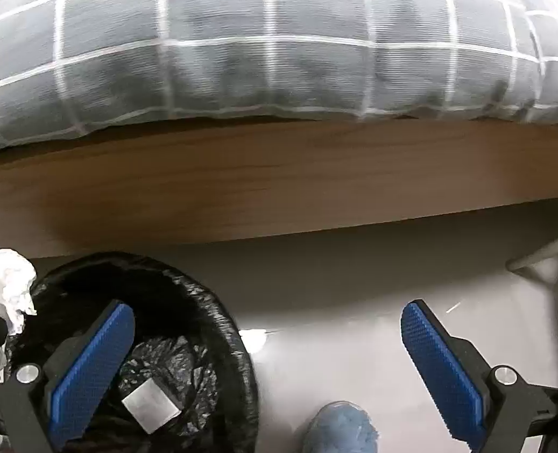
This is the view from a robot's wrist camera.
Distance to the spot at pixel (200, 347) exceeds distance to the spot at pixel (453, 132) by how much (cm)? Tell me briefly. Roughly 27.8 centimeters.
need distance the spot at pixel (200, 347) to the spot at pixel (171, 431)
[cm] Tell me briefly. Estimated: 15.1 centimeters.
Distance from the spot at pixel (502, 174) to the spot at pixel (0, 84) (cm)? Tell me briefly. Looks like 41.6 centimeters.
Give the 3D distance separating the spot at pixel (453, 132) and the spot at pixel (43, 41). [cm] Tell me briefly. It comes to 26.8 centimeters.
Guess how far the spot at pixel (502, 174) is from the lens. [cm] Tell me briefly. The spot at pixel (502, 174) sits about 29.1 centimeters away.
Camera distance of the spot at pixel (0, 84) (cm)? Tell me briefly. It's roughly 10.6 centimeters from the lens.
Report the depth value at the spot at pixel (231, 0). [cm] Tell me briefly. About 11.7 centimeters from the camera.
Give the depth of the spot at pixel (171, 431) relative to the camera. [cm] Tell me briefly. Somewhere near 42.5 centimeters.
